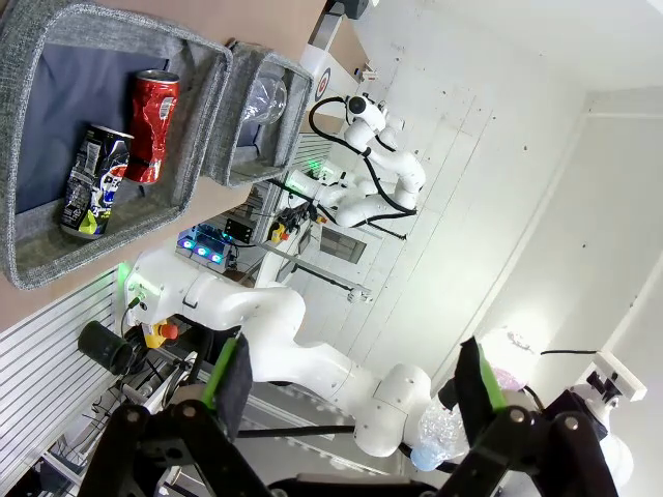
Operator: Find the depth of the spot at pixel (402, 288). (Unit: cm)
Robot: 394 centimeters.
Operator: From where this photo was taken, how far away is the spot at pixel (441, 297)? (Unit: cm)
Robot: 391 centimeters.
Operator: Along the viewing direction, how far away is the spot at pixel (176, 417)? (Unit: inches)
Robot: 4 inches.
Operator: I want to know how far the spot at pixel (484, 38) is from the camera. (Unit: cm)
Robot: 302 centimeters.
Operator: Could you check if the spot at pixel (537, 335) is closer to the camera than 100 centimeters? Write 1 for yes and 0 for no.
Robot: 0
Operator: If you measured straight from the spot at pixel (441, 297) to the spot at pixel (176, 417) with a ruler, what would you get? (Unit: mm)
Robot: 4014 millimeters.
